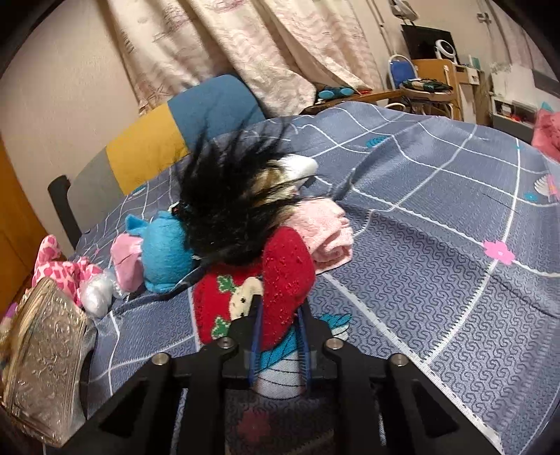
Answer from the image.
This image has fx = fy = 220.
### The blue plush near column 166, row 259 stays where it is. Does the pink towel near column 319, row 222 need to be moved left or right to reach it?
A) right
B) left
B) left

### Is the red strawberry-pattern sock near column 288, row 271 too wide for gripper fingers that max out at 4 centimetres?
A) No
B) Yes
A) No

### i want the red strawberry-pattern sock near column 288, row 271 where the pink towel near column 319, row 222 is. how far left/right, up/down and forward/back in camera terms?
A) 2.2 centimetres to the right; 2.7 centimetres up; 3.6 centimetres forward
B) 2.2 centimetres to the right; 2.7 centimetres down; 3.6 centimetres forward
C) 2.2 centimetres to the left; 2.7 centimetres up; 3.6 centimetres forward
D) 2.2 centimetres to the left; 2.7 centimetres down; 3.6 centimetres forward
A) 2.2 centimetres to the right; 2.7 centimetres up; 3.6 centimetres forward

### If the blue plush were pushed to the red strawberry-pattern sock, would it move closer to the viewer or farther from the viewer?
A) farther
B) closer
B) closer

